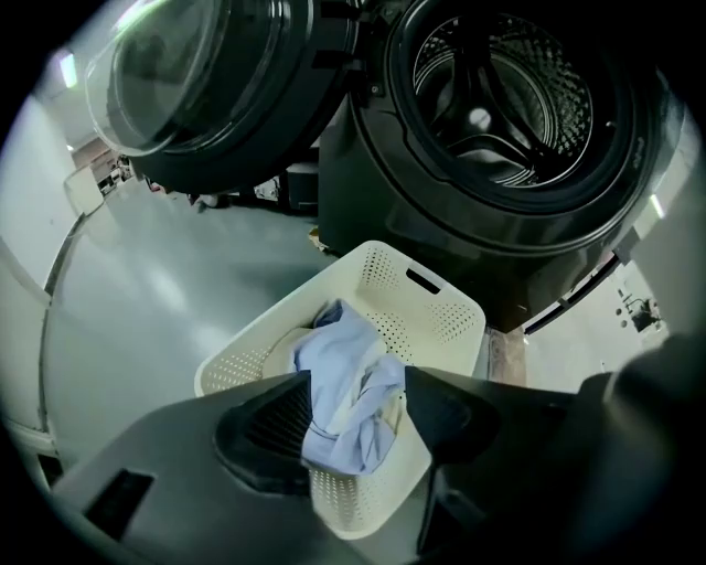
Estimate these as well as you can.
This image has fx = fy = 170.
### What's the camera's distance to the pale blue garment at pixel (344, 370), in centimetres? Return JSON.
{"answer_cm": 21.7}

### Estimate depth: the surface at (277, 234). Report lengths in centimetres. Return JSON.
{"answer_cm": 52.2}

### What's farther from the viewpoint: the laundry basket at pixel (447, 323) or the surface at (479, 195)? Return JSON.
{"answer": "laundry basket at pixel (447, 323)"}

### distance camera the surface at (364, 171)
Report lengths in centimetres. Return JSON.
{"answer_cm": 26.9}

